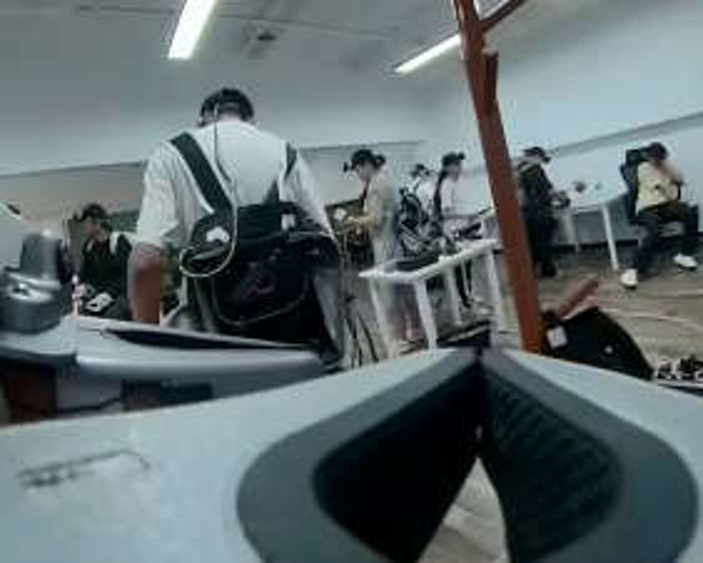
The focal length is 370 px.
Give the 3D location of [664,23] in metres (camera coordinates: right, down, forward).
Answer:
(3.309, -2.700, 2.453)

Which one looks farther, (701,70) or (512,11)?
(701,70)

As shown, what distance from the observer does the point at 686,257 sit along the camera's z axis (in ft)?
8.501

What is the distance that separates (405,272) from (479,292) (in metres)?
1.877

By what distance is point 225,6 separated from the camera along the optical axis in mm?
3383

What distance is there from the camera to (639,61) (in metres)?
2.860

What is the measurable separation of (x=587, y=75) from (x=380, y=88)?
120.20 inches

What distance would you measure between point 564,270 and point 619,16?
321.1cm

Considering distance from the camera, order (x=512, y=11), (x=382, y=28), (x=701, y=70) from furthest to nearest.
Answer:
1. (x=382, y=28)
2. (x=701, y=70)
3. (x=512, y=11)

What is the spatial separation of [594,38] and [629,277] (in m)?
2.984

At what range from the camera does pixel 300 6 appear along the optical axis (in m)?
3.277

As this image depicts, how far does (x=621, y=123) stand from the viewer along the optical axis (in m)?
3.328

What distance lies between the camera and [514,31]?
382.5cm

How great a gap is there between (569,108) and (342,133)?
3120 mm

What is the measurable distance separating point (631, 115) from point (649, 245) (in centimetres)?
172.5

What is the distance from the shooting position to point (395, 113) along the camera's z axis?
5.336 metres

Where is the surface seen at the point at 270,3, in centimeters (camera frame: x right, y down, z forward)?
(-106.1, -280.6, 341.0)

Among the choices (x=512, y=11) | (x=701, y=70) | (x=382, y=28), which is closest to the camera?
(x=512, y=11)

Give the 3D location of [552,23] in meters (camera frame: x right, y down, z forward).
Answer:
(2.416, -3.235, 3.519)

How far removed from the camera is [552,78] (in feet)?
12.547

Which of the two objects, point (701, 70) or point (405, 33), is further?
point (405, 33)

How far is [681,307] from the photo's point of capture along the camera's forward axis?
211.2 cm
